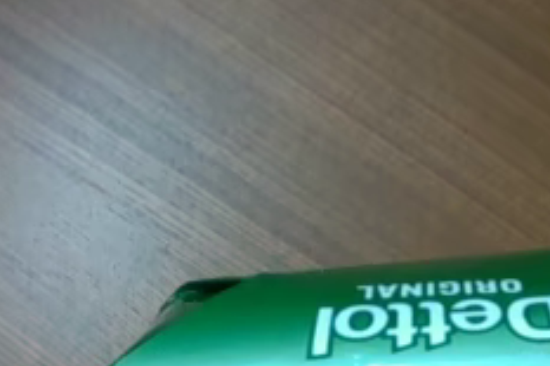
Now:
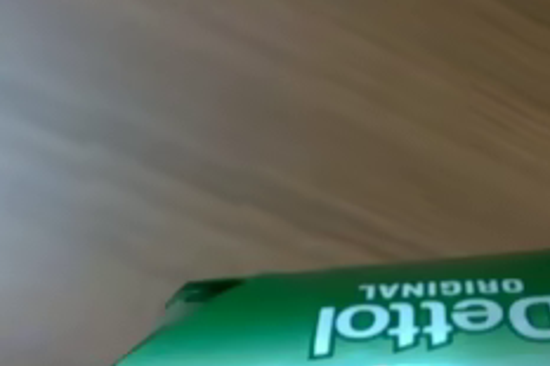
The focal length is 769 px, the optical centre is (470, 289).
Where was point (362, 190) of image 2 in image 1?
hidden
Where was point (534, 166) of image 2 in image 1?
out of view
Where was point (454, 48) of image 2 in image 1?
out of view
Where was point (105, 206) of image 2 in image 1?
hidden
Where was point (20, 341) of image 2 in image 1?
out of view
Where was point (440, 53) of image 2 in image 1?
out of view
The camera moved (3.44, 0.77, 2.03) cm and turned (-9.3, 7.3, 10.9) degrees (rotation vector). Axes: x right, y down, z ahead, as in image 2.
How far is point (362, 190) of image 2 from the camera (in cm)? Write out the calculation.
Same point in image 1: hidden, so can't triangulate
Estimated depth ~ 33.9 cm
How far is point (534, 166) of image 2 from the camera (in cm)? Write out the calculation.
Same point in image 1: out of view, so can't triangulate
Estimated depth ~ 36.1 cm
